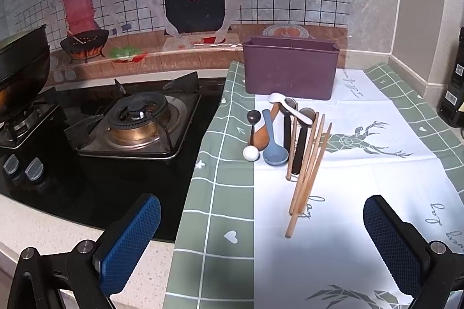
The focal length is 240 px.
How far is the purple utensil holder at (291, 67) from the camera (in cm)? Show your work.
Actual size ≈ 17.9 cm
Edges: (244, 63), (335, 71)
Size in pixels = √((335 - 244)² + (71 - 63)²) = 91 px
Depth = focal length · actual size / size in pixels = 240 · 17.9 / 91 = 47.2 cm
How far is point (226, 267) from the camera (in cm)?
20.0
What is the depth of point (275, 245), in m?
0.223
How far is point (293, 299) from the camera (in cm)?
17.2
